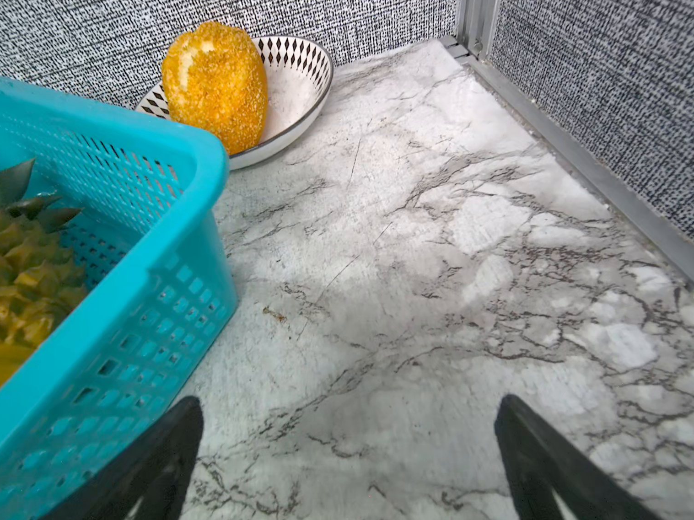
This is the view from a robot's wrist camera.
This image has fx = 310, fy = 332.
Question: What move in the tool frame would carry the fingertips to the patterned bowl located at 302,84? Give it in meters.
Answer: 0.055m left, 0.081m up, 0.303m forward

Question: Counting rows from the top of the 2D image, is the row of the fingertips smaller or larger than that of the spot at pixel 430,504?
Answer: smaller

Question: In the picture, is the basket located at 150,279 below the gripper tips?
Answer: no

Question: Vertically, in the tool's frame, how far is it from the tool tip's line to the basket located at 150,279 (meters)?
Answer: 0.032m up

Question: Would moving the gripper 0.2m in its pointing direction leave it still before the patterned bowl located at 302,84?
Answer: yes

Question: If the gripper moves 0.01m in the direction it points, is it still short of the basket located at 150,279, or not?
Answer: yes

